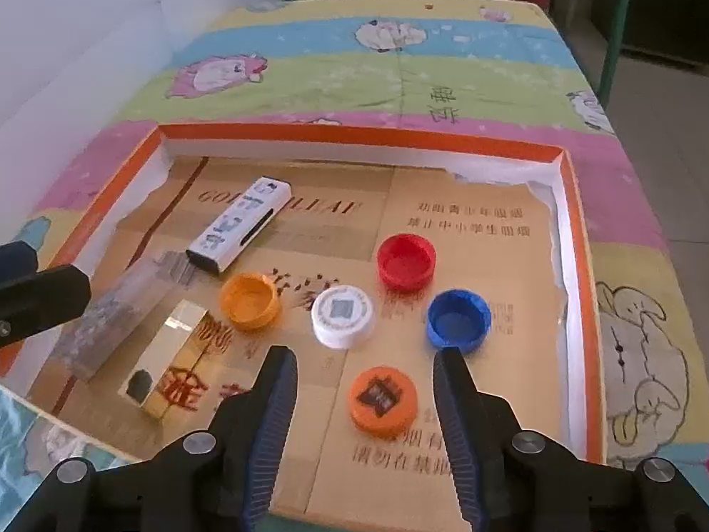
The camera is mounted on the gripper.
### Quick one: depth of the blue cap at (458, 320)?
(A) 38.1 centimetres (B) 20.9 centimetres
B

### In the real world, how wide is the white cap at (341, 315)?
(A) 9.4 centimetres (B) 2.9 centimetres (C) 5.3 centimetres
B

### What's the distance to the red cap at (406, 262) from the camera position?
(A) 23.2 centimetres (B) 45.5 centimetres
A

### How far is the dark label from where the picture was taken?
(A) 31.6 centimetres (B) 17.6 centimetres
B

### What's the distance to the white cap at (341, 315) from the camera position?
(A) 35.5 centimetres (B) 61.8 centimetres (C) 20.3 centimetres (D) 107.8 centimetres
C

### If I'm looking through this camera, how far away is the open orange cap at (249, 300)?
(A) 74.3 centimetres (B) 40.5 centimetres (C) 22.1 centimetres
C

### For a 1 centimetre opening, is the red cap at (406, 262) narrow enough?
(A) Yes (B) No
B

